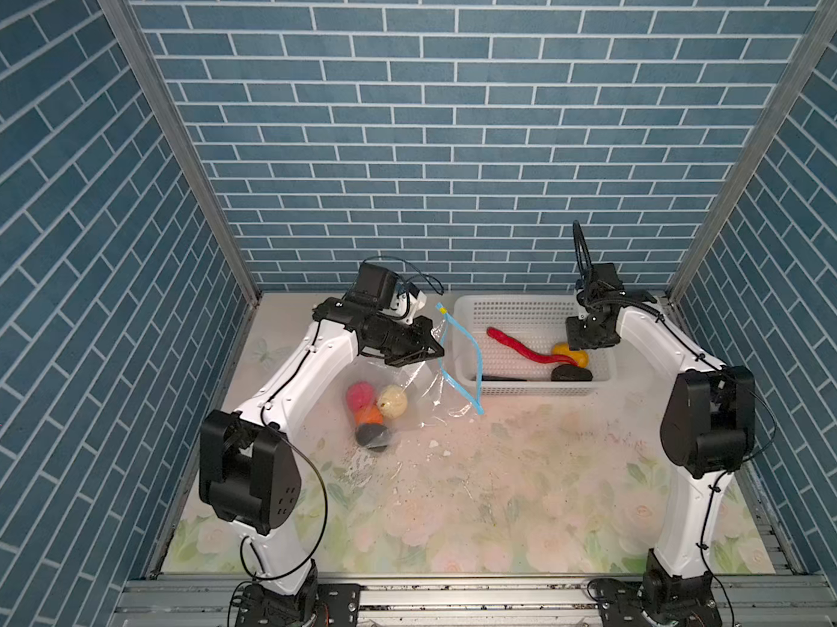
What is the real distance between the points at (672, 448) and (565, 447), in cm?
38.0
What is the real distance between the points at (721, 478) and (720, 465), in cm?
1.8
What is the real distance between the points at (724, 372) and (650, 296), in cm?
19.4
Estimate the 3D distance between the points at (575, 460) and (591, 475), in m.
0.042
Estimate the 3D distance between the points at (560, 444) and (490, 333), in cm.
32.0
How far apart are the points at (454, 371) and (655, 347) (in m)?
0.427
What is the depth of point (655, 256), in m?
1.182
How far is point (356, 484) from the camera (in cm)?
89.1
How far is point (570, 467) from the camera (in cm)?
92.1
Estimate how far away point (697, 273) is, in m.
1.179
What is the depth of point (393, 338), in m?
0.724
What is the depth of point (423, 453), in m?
0.938
